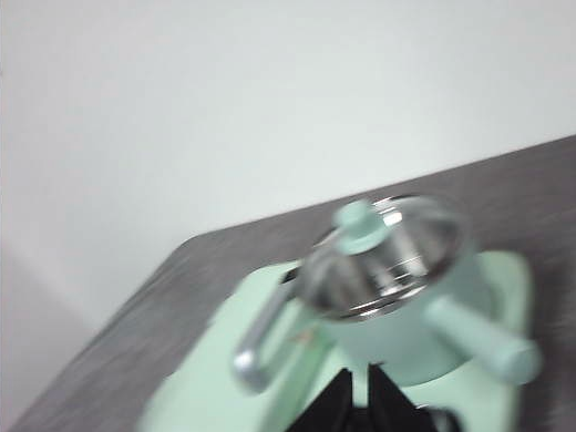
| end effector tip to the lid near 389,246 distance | 30.6cm. |
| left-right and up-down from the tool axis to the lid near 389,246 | Right: 2.7cm / down: 6.7cm. |
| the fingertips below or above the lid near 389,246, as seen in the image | Below. |
